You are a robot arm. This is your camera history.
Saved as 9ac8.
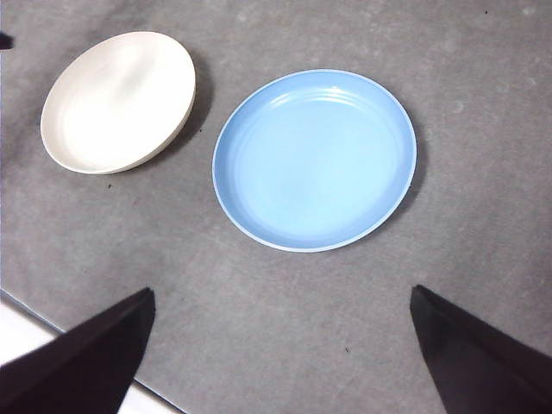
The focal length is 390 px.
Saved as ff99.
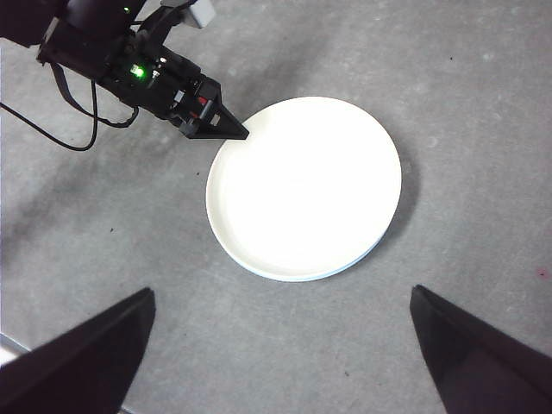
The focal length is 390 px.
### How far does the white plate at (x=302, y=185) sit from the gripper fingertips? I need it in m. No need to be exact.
0.32 metres.

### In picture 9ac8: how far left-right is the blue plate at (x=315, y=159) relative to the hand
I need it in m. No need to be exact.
Right by 0.03 metres.

